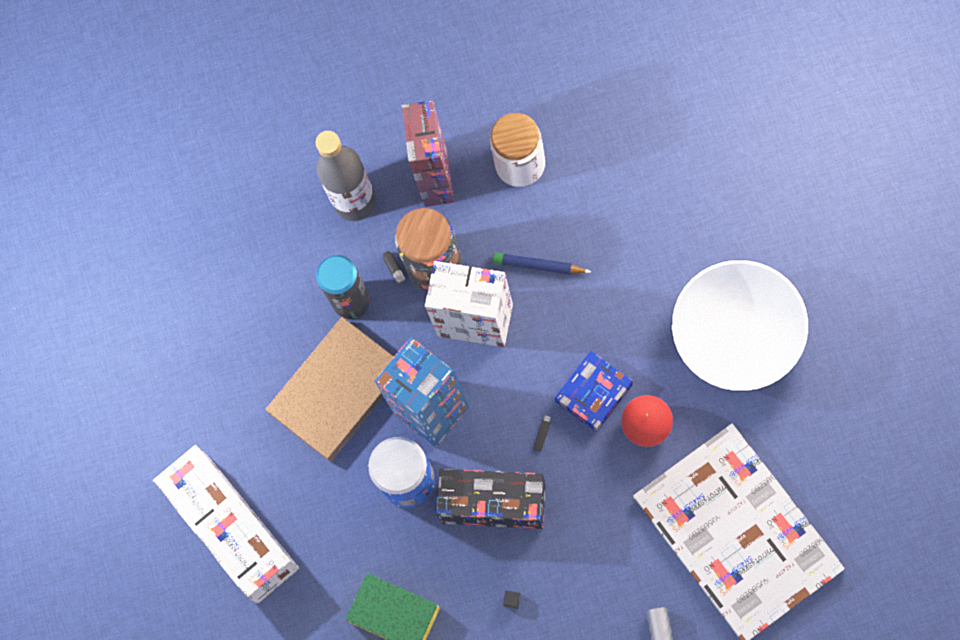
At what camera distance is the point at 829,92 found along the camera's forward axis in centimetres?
259.0

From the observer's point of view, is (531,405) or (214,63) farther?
(214,63)

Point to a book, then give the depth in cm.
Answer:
(738, 533), 242.8 cm

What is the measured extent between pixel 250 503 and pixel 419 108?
1.870ft

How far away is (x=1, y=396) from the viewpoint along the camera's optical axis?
2.577m

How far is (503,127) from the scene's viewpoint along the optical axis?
2.493m

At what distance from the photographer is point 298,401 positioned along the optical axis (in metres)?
2.511

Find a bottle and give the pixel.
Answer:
(344, 178)

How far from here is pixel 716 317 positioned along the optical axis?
251.6 centimetres

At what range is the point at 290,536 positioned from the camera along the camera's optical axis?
8.176 feet

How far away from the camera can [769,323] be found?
2506mm

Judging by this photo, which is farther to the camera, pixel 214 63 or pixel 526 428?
pixel 214 63

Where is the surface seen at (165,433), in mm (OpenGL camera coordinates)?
(-425, -153, -2544)

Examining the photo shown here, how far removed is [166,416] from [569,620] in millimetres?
609

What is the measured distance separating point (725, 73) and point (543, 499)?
0.650m

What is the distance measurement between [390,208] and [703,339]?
467mm

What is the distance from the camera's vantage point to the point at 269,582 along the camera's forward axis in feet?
7.960

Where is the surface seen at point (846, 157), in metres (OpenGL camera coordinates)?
(0.499, 0.221, -2.563)
